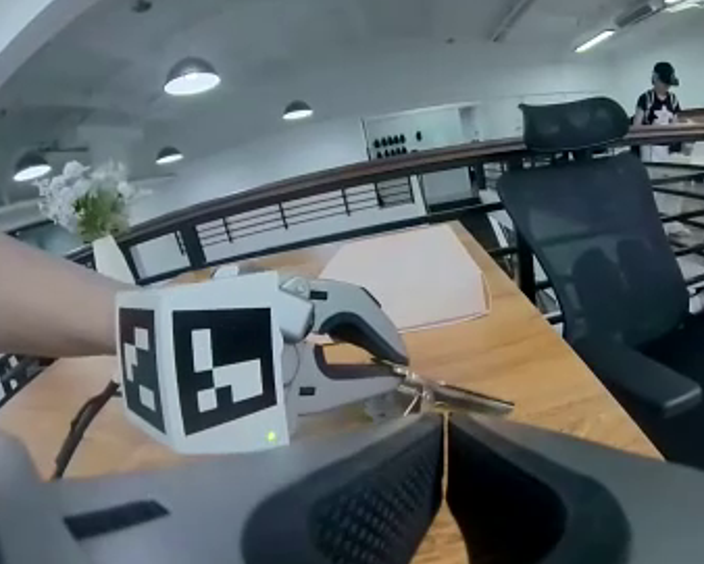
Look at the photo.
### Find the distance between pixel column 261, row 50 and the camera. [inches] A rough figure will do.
166 inches, roughly.

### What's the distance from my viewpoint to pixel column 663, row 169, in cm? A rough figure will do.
Maybe 126 centimetres.

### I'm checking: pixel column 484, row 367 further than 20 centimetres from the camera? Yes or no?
Yes.

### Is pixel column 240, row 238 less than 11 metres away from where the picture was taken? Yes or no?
Yes.

